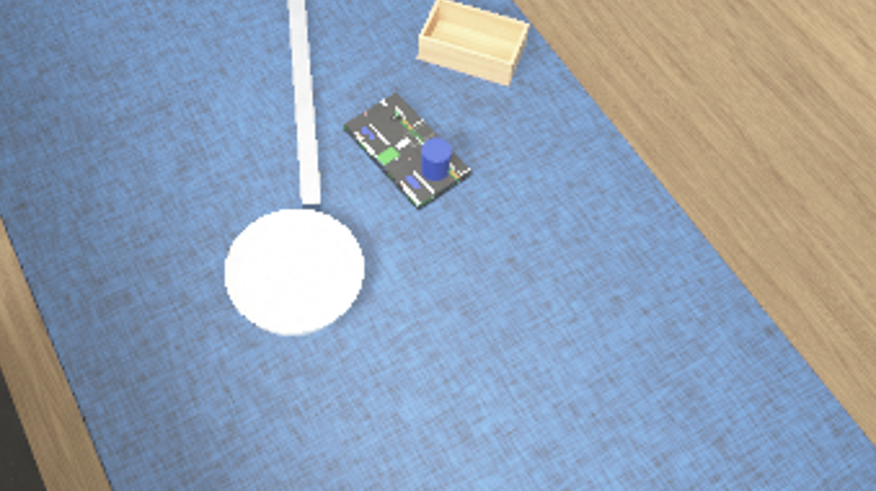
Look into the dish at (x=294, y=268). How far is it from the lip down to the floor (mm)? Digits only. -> 24
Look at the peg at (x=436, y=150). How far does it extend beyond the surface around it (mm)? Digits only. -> 33
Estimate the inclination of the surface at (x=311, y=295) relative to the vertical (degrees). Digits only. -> 90
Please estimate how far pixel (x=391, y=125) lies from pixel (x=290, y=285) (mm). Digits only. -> 198
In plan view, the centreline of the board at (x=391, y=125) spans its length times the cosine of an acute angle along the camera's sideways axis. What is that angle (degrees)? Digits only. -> 51
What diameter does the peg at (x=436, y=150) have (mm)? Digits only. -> 28
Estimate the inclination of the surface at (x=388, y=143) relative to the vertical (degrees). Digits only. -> 89
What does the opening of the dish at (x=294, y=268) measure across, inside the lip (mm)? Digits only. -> 123
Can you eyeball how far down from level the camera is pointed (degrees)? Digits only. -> 61
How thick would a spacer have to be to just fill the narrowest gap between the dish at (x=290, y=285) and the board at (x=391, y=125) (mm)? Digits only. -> 76
